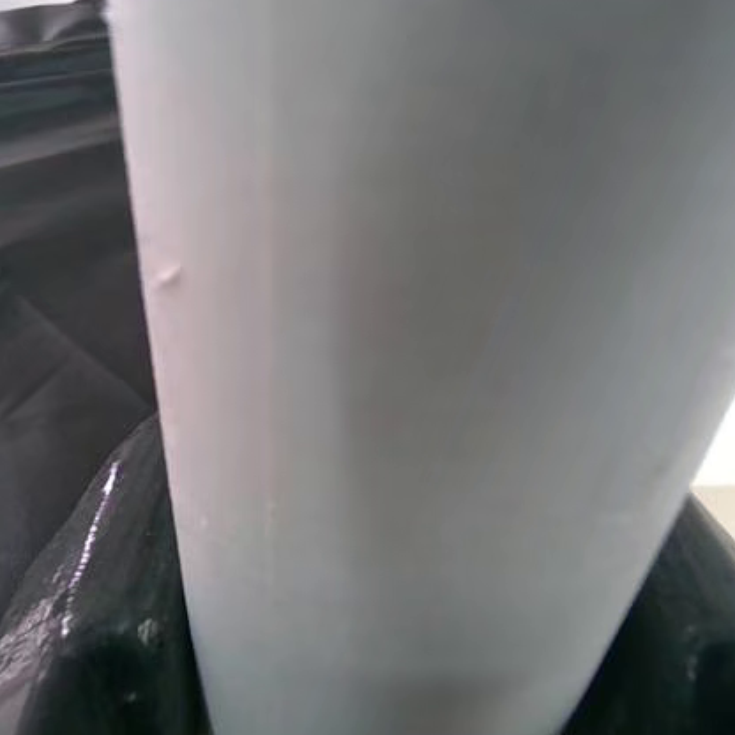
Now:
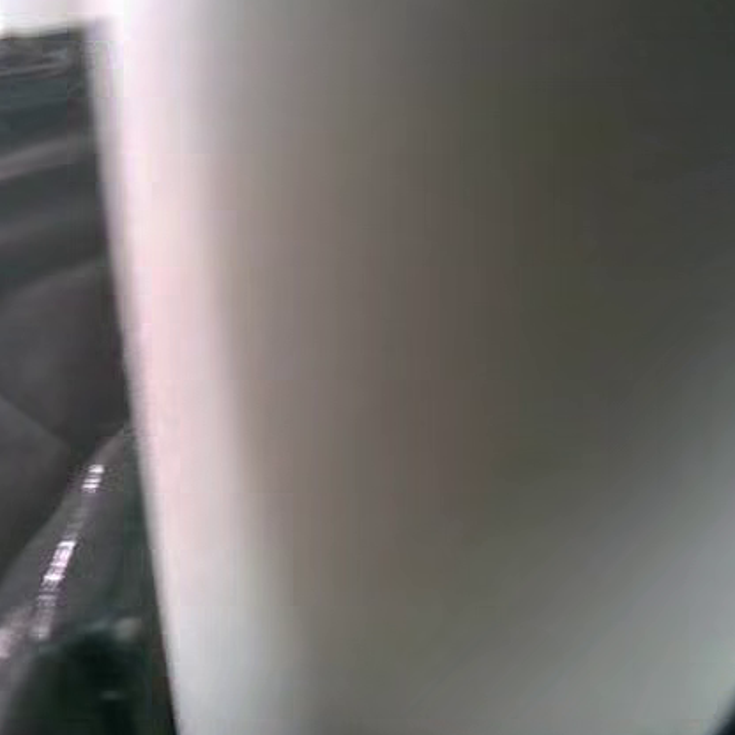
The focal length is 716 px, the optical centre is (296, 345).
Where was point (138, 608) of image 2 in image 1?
on the gripper
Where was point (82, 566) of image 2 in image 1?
on the gripper
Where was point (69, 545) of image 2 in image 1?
on the gripper
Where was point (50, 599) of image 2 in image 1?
on the gripper
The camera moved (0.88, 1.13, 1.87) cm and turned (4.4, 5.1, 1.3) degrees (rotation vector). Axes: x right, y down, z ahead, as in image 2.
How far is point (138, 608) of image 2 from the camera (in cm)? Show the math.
Match in image 1: it moves with the camera, so can't triangulate
Depth by eye: about 6.2 cm
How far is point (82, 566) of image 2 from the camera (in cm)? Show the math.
Match in image 1: it moves with the camera, so can't triangulate
Depth by eye: about 6.4 cm
